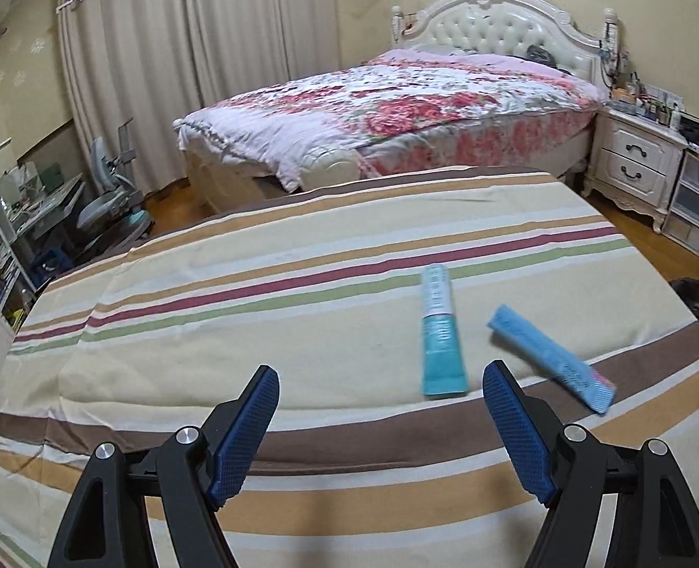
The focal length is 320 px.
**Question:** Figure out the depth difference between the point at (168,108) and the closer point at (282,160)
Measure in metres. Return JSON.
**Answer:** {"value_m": 1.47}

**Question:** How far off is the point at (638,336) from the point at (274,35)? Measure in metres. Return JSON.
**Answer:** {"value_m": 3.08}

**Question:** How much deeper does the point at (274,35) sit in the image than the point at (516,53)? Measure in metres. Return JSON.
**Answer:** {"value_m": 0.63}

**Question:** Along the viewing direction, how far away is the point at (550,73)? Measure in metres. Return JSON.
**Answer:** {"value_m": 1.12}

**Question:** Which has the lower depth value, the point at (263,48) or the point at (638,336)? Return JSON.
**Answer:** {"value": "point at (638,336)"}

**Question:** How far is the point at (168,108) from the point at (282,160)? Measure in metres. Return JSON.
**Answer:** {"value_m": 2.33}

